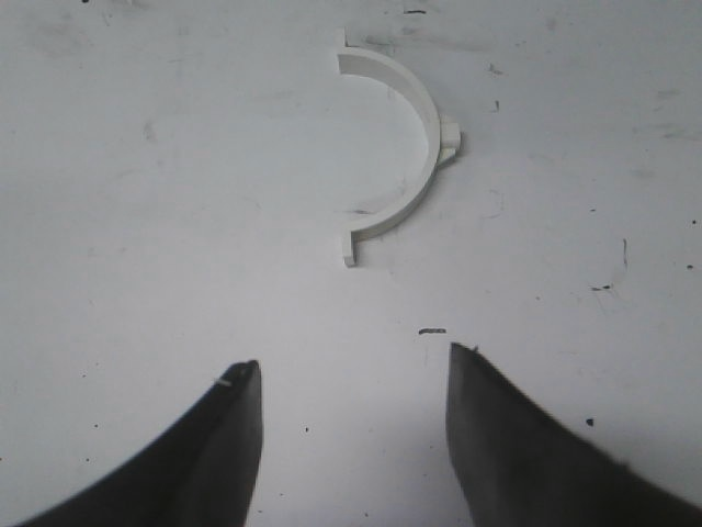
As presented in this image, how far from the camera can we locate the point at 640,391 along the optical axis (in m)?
0.287

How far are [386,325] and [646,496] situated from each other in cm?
24.2

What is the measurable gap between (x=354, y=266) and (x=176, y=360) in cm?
11.5

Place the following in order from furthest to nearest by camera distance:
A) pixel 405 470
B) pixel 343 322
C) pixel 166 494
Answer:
pixel 343 322 → pixel 405 470 → pixel 166 494

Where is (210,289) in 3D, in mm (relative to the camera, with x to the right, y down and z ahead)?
(-81, 23, 319)

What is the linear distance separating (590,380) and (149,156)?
0.292 metres

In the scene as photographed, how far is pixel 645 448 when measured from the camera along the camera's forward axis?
0.279 metres

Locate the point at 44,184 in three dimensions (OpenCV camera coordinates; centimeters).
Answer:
(-19.2, -4.2, 34.5)

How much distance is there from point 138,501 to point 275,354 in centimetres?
24.1

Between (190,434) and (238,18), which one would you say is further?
(238,18)

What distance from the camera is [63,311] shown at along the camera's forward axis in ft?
1.054

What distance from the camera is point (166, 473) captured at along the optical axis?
0.240 ft

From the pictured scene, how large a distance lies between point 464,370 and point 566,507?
0.132ft

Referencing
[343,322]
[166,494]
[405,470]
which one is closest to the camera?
[166,494]

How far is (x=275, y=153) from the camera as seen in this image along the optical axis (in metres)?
0.342

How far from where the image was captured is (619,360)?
292 millimetres

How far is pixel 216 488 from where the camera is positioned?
81 mm

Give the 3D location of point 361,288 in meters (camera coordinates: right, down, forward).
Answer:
(0.008, 0.022, 0.314)

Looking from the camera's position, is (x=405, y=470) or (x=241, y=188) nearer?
(x=405, y=470)

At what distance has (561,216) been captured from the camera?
1.039 ft

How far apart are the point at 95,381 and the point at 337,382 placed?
13.7 centimetres

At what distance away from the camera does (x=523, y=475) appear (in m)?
0.073
